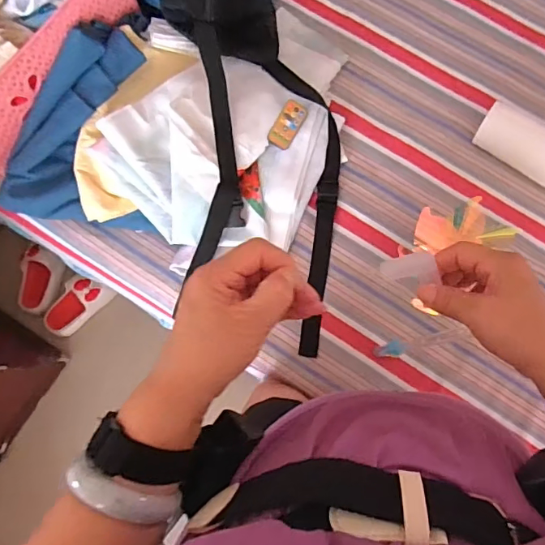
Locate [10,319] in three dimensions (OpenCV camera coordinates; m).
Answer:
(-0.692, 0.124, 1.410)

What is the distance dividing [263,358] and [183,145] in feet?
1.205

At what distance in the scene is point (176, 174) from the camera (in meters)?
0.779

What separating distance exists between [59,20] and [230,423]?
26.87 inches

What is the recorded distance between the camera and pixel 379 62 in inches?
34.46

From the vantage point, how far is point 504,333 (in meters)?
0.298

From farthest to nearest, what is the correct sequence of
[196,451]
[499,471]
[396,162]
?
[396,162], [196,451], [499,471]

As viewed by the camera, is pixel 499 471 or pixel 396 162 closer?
pixel 499 471

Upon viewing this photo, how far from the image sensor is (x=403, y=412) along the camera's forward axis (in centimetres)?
31.1

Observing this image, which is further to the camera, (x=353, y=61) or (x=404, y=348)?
(x=353, y=61)

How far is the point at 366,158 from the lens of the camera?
2.742 ft

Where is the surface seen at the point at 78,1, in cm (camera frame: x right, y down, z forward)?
(-28.0, -40.3, 75.4)

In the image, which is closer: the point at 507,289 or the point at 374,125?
the point at 507,289

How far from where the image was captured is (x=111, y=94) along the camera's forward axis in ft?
2.663

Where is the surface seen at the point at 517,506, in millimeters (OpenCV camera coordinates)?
(145, 138, 264)

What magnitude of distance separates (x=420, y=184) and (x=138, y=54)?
1.685ft

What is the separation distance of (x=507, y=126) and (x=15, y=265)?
4.171 ft

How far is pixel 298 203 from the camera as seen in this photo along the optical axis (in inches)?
32.03

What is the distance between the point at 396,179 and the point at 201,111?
13.67 inches

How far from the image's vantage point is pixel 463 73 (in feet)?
2.779

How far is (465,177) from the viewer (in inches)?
31.90

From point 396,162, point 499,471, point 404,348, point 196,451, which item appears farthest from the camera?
point 396,162

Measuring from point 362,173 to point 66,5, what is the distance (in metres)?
0.511
